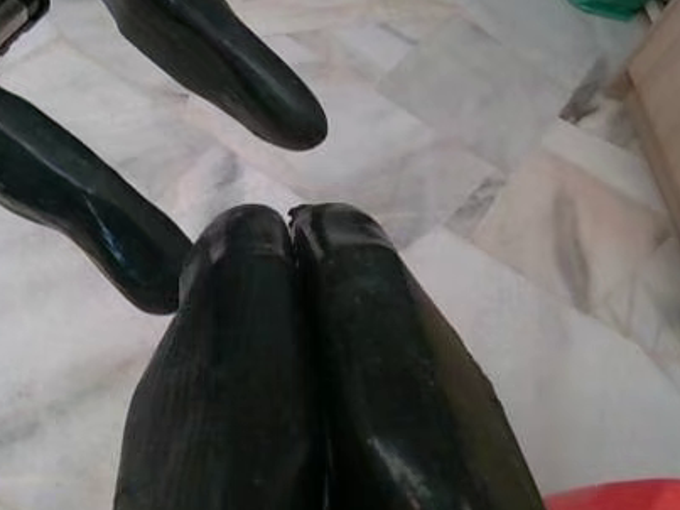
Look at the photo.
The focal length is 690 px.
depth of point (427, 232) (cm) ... 116.1
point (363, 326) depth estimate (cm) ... 6.7
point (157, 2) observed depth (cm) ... 15.3
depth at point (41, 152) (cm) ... 12.3
